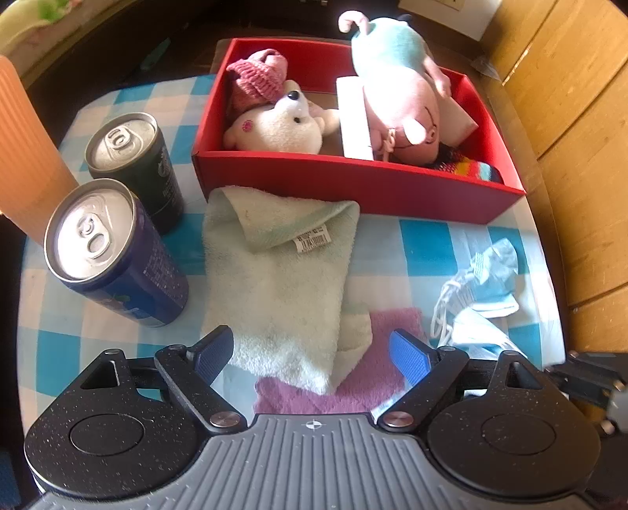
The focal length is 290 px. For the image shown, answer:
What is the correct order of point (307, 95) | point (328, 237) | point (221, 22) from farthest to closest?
point (221, 22) > point (307, 95) > point (328, 237)

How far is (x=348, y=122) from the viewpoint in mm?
209

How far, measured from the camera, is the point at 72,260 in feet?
0.316

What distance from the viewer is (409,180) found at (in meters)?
0.204

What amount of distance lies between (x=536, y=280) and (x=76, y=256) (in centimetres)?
39.3

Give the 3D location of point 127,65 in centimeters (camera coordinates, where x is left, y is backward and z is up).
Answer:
(38.6, -40.9, 41.8)

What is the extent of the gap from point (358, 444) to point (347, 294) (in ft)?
0.574

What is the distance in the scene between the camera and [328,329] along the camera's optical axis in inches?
7.47

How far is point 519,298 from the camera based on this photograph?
0.252m

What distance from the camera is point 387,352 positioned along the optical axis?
0.210 metres

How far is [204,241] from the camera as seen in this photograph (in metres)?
0.215

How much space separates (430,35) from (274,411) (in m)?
1.457

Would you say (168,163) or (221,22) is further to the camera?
(221,22)

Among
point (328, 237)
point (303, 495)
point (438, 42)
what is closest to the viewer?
point (303, 495)

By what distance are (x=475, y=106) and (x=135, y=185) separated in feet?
1.123

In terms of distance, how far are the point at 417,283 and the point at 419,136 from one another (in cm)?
12.2

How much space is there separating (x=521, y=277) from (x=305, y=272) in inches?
9.29

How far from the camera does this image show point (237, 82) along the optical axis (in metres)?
0.213

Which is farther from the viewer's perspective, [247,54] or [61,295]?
[247,54]

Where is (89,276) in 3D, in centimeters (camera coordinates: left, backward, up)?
(9.4, -9.7, -0.4)

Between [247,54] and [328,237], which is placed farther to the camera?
[247,54]

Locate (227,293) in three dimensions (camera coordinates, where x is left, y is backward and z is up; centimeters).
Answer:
(6.1, -20.1, -2.0)

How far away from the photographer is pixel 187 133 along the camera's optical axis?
10.26 inches
